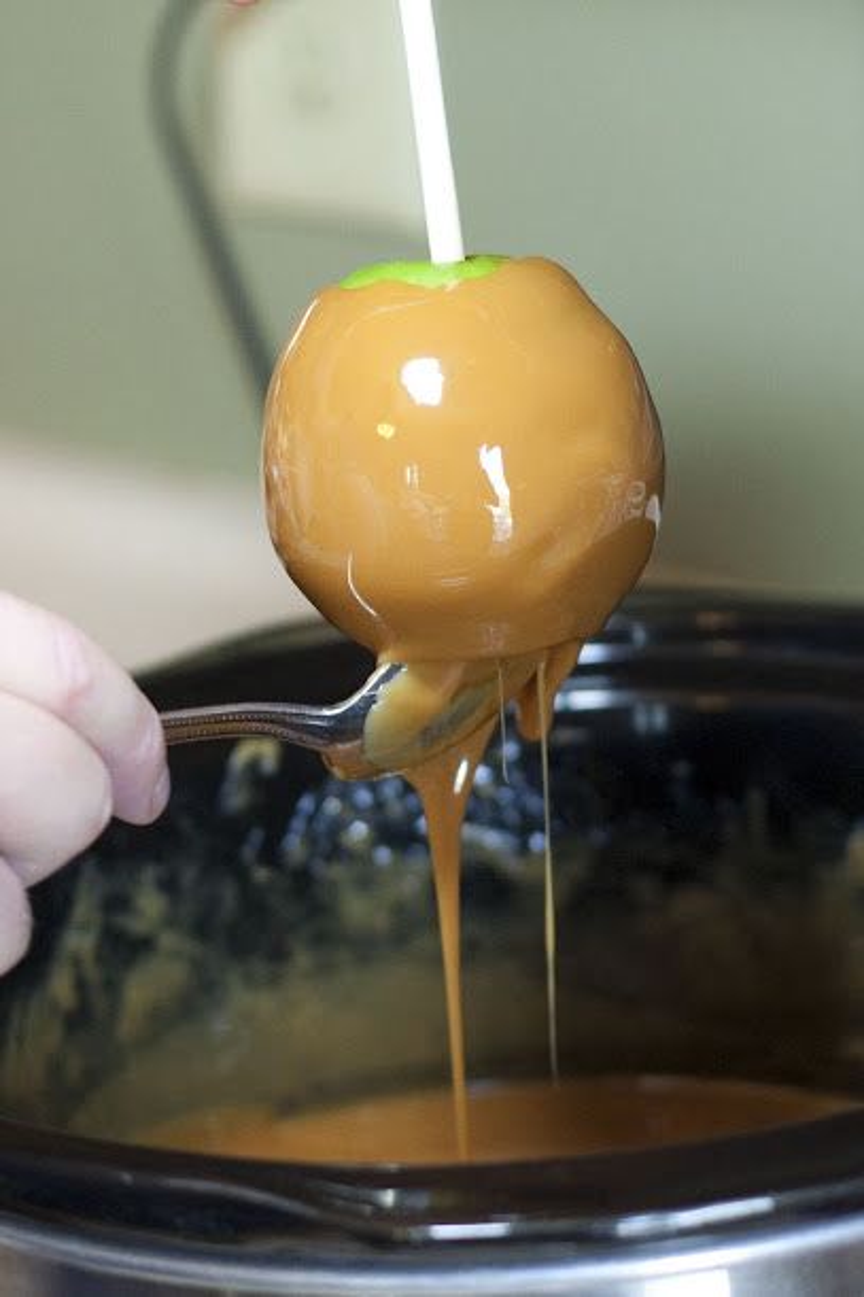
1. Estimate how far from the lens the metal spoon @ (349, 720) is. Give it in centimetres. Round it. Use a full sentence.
The metal spoon @ (349, 720) is at a depth of 70 cm.
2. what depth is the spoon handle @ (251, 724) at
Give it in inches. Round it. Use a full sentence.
Relative to the camera, the spoon handle @ (251, 724) sits at a depth of 27 in.
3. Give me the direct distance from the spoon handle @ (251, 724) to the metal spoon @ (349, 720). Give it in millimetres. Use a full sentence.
The vector from the spoon handle @ (251, 724) to the metal spoon @ (349, 720) has a length of 19 mm.
